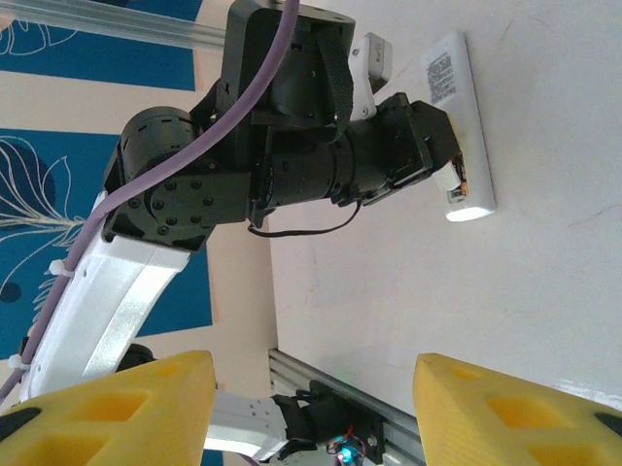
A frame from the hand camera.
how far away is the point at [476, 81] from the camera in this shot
362 mm
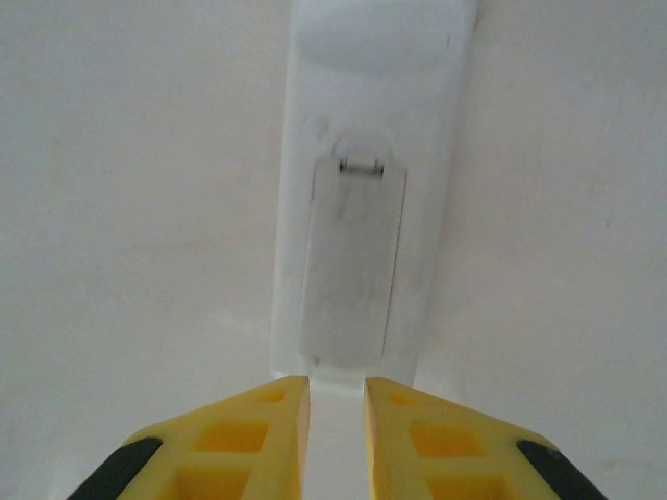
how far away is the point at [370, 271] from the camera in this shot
122 mm
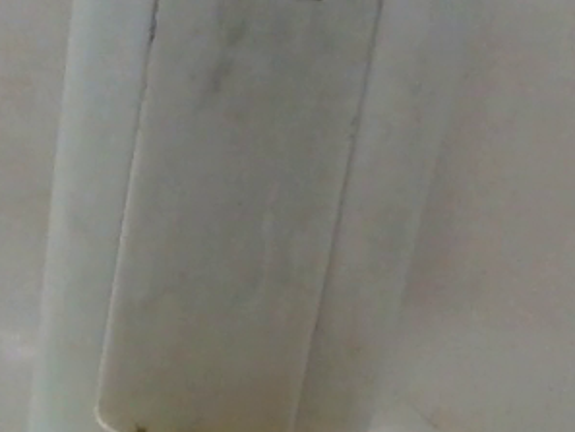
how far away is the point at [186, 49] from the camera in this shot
87 mm
